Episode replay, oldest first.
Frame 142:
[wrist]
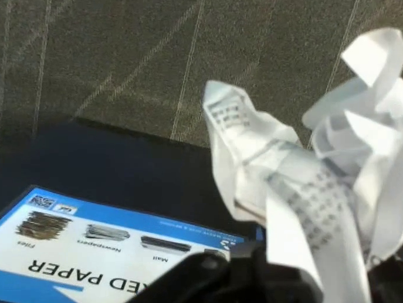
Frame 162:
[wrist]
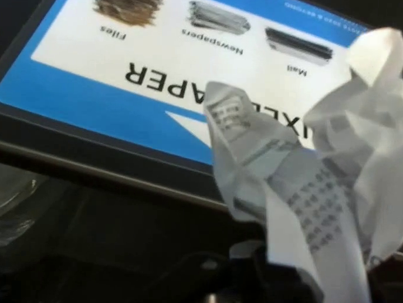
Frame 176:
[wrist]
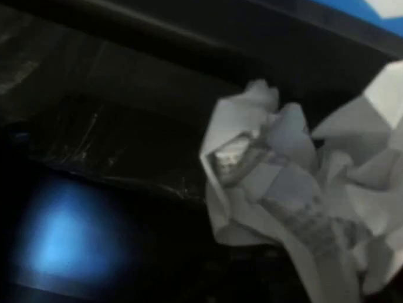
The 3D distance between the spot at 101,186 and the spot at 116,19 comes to 53.3 centimeters.
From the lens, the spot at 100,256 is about 61.4 centimeters away.
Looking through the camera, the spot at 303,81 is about 12.7 centimeters away.
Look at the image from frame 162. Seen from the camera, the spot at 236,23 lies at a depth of 34.7 centimeters.
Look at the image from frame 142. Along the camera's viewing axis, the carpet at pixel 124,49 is 94.4 centimeters out.
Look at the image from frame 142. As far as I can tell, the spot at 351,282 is 12.5 centimeters from the camera.
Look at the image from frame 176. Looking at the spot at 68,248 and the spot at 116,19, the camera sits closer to the spot at 116,19.
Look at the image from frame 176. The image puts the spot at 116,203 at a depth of 63.0 centimeters.
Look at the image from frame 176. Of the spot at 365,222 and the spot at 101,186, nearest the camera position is the spot at 365,222.
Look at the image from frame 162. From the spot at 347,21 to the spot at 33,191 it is 31.4 centimeters.
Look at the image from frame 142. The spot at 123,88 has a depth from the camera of 96.3 centimeters.
